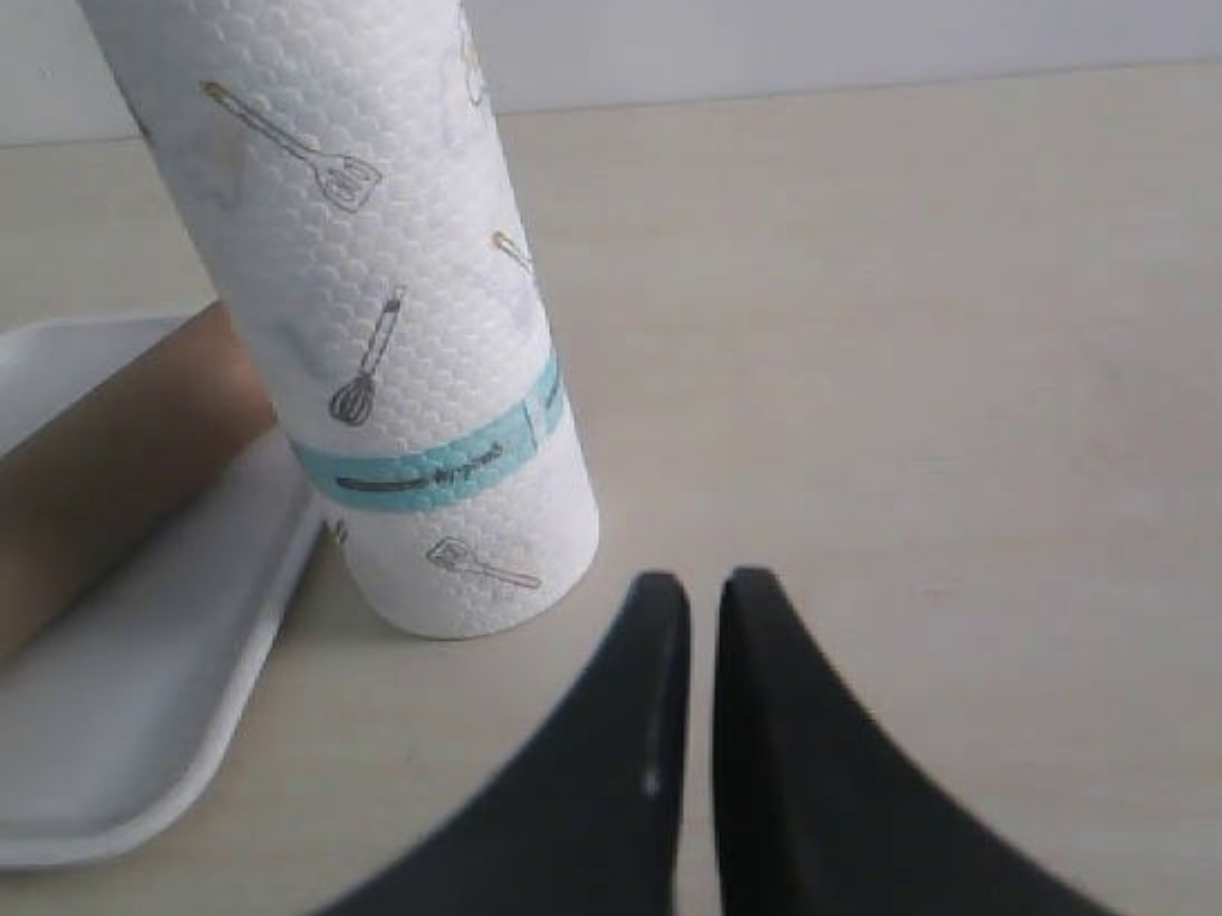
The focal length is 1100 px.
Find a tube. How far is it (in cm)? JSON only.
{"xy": [110, 468], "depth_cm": 37.4}
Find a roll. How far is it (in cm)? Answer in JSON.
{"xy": [380, 249], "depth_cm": 26.2}
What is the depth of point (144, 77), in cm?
23.7
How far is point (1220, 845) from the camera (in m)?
0.269
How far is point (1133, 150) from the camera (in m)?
0.565
